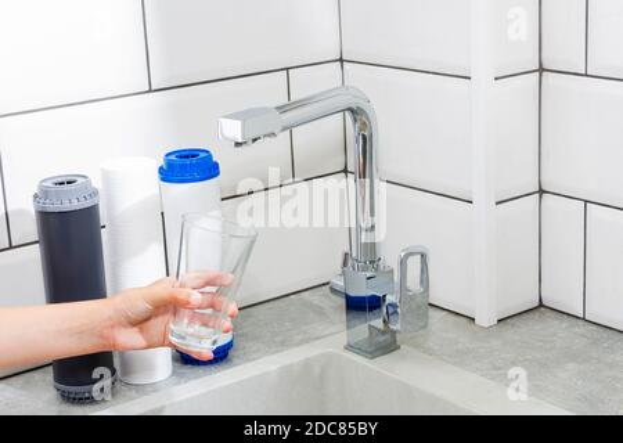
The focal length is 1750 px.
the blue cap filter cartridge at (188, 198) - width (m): 0.06
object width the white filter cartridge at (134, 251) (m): 0.07
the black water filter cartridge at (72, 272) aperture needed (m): 0.06
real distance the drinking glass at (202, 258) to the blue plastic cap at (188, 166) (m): 0.19
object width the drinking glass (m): 0.07
